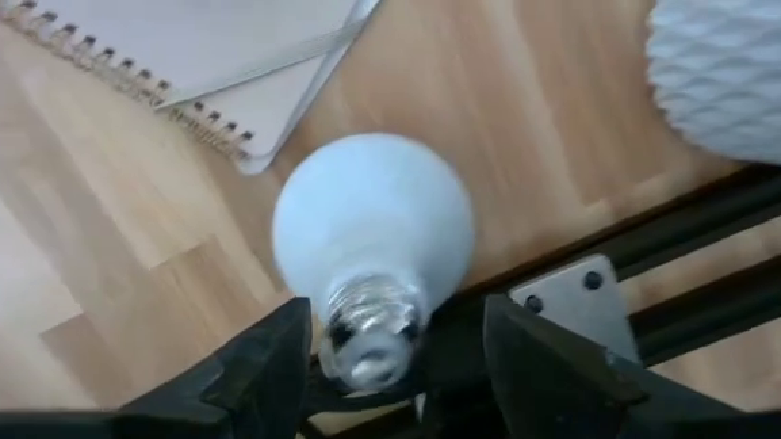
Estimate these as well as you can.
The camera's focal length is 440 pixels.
<question>Scanning the photo from top to bottom, which of the white textured cup located at (727, 75) or the black frame rail located at (677, 229) would you reach first?</question>
<answer>the white textured cup</answer>
<question>For the white textured cup located at (727, 75) to have a larger x coordinate than the spiral notebook located at (219, 61), which way must the x-axis increase across the image: right or left?</question>
<answer>right</answer>
<question>Suppose the photo is turned upside down. Does the black frame rail located at (677, 229) end up nearer the top than the white textured cup located at (727, 75)?</question>
<answer>yes</answer>
<question>If something were placed exactly halfway between the spiral notebook located at (219, 61) and the black frame rail located at (677, 229), would it appear to the left of the spiral notebook located at (219, 61)?</question>
<answer>no</answer>
